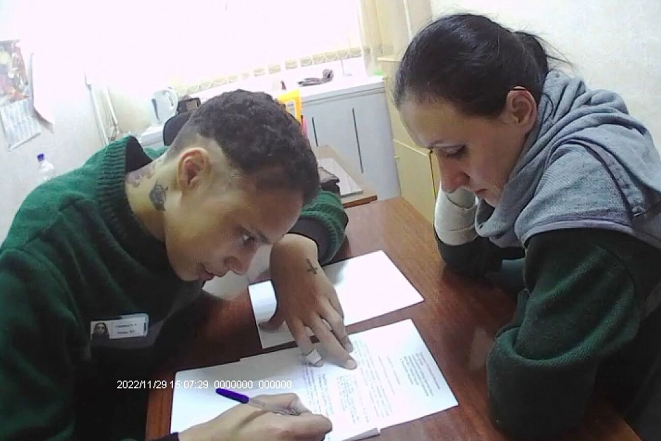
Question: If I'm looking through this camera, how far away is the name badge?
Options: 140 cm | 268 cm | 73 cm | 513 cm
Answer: 140 cm

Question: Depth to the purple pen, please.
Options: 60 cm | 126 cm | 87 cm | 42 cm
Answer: 126 cm

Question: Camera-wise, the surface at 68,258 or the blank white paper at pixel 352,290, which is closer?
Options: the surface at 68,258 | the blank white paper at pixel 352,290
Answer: the surface at 68,258

